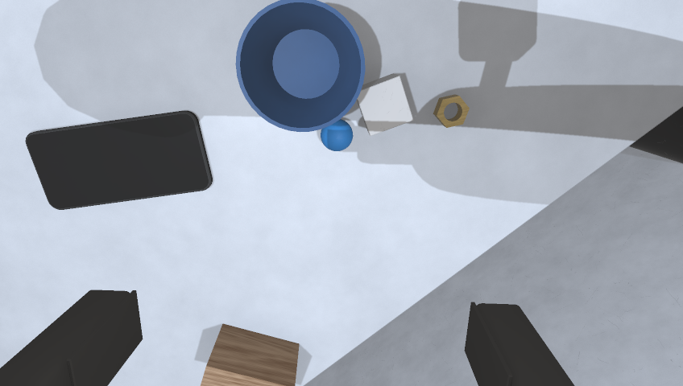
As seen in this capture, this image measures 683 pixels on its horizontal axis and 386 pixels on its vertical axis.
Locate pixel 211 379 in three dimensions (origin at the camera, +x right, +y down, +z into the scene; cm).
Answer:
(-12.3, 17.6, 39.5)

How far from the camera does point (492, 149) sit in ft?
1.30

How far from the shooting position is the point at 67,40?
356 mm

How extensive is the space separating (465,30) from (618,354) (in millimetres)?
514

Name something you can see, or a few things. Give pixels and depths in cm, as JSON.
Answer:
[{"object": "ball", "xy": [337, 136], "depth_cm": 35.9}, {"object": "nut", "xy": [459, 114], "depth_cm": 37.7}, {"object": "block", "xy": [384, 104], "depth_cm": 34.3}, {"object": "cup", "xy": [300, 64], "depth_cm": 36.4}, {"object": "phone", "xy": [121, 160], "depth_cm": 38.2}]

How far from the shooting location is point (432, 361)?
826mm

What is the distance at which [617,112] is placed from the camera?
389mm

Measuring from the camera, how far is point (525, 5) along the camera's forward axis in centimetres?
35.7

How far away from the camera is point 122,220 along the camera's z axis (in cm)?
41.0

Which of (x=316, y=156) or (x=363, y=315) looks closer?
(x=316, y=156)

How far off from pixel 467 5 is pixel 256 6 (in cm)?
17.9

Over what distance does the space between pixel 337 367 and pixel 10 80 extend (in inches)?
35.40

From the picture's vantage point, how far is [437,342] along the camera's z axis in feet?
2.81

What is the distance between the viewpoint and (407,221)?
41.9 cm

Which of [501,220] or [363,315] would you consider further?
[363,315]

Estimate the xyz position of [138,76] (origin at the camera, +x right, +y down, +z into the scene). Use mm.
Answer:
(-178, -102, 367)

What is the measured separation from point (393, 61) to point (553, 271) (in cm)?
60.2

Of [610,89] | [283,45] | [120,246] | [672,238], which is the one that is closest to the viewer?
[283,45]
